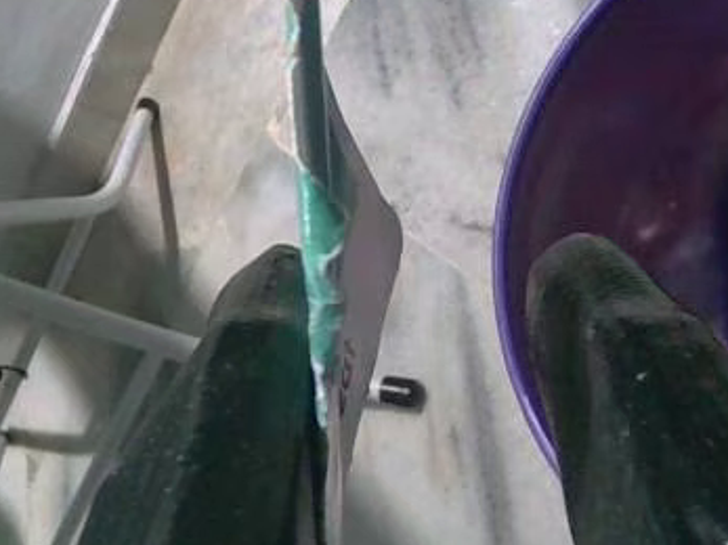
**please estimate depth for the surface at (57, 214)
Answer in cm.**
90 centimeters.

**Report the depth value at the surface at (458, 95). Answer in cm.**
Roughly 79 centimeters.

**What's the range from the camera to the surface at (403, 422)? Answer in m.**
0.81 meters, roughly.

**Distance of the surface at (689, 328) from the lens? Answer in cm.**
I'd estimate 7 centimeters.

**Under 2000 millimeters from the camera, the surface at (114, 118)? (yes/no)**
yes

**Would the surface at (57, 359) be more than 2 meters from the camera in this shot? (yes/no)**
no

